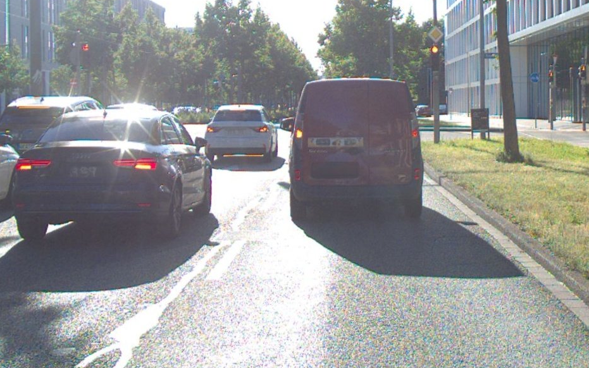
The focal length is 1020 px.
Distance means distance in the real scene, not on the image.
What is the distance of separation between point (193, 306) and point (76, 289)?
4.83 feet

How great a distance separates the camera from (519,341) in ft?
21.6

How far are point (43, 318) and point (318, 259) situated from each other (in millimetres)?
3183

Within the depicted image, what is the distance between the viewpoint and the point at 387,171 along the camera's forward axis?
12.8 meters

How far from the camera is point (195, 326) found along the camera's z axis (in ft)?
23.2

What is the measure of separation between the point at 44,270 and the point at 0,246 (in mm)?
2150

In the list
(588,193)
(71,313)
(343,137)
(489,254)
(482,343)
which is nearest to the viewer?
(482,343)

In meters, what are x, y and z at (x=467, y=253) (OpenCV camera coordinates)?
(1.75, 0.67, 10.29)

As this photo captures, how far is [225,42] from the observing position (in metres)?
79.3

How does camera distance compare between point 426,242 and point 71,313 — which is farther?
point 426,242

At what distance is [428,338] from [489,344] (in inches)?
15.4

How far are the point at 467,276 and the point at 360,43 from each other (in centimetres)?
6775

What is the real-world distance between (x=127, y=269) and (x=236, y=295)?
72.8 inches

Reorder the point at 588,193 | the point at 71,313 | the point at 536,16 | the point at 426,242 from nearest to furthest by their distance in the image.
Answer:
the point at 71,313 → the point at 426,242 → the point at 588,193 → the point at 536,16

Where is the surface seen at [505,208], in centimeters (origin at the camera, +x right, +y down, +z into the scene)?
(279, 31, 1344)

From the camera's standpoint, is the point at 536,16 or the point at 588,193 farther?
the point at 536,16

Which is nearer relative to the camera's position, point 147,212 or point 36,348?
point 36,348

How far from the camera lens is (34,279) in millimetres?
9344

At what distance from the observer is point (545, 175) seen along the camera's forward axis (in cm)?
1879

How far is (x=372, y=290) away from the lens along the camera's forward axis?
8316 mm

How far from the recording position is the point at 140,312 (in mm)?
7709

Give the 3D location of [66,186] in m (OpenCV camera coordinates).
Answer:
(-2.33, 0.02, 10.72)

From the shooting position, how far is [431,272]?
9264 millimetres
